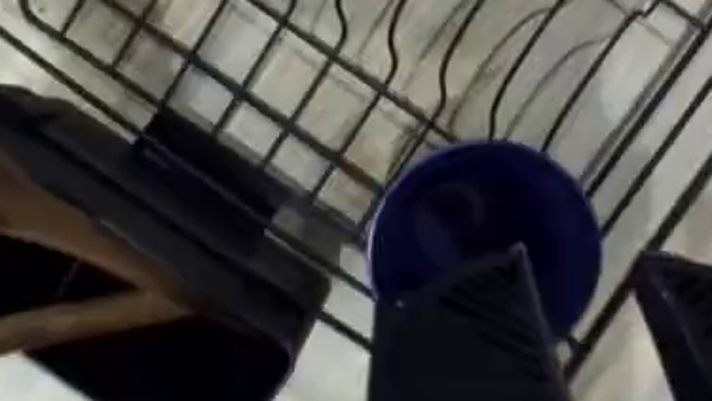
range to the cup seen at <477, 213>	256 mm
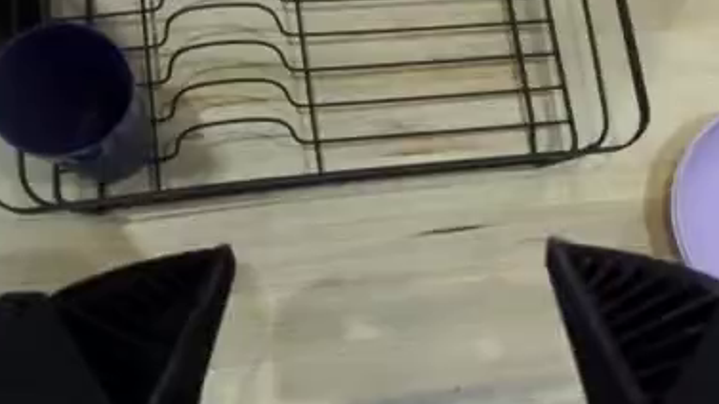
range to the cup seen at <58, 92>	431 mm
